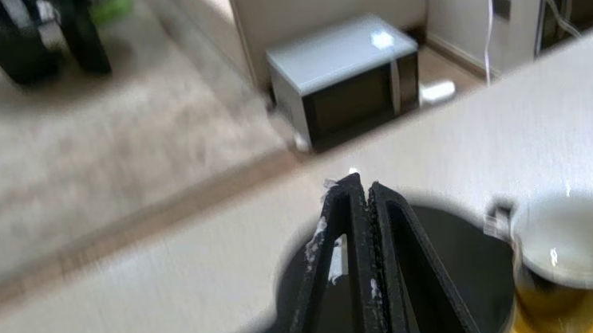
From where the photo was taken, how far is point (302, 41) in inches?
82.68

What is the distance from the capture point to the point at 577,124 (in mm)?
570

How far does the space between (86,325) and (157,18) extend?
313.7 cm

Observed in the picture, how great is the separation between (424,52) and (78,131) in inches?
65.21

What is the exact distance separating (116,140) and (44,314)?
1.981 metres

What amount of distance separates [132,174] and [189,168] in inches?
9.71

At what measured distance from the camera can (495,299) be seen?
0.236m

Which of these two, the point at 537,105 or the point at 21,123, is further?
the point at 21,123

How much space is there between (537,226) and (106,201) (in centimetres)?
190.7

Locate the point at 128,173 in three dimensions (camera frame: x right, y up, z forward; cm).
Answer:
(-69.4, -3.2, 217.8)

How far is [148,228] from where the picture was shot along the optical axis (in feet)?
6.196

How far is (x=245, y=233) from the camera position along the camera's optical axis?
0.534m

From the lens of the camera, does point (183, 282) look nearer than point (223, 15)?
Yes

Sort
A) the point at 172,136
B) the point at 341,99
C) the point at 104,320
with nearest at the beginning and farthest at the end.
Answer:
the point at 104,320 < the point at 341,99 < the point at 172,136

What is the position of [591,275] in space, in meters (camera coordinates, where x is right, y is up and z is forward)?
(0.219, -0.080, 0.367)

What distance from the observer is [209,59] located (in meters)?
2.819

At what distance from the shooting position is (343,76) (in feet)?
6.126

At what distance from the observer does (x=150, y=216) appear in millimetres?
1942

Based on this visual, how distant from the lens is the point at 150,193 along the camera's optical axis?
2042mm

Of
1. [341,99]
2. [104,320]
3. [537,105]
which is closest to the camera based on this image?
[104,320]

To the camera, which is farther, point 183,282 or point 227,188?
point 227,188

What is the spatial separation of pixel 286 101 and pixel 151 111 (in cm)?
80.8

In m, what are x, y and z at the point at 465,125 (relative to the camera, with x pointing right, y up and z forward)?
(0.197, 0.047, 0.600)
